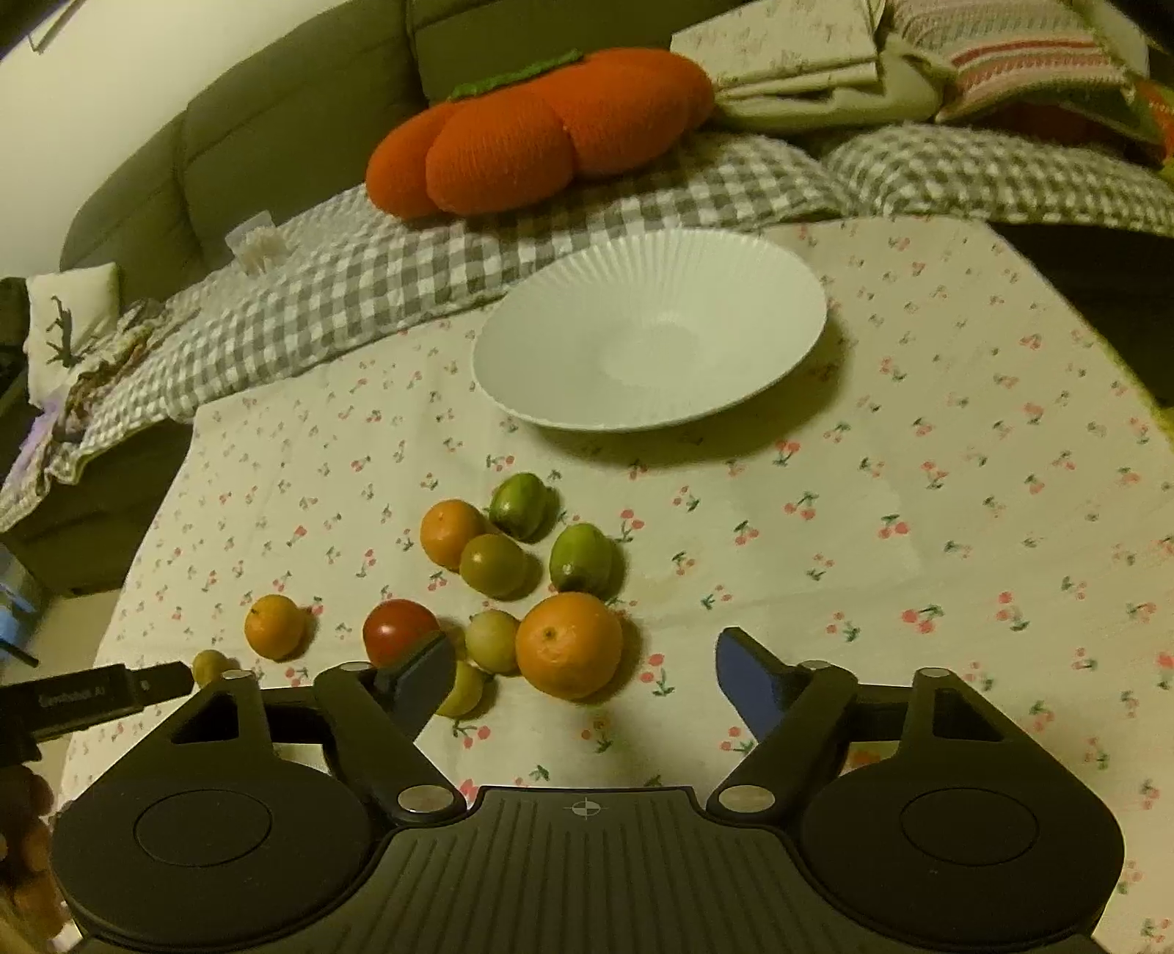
Does the orange measure wider than 0.9 inches across? (yes/no)
Answer: yes
Could you estimate how far the orange is from the camera (inches)?
Answer: around 7.6 inches
